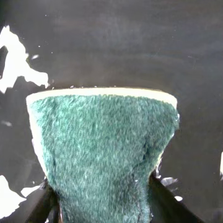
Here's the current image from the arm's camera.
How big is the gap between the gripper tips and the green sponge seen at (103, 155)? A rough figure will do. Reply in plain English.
That's about 0.03 m.
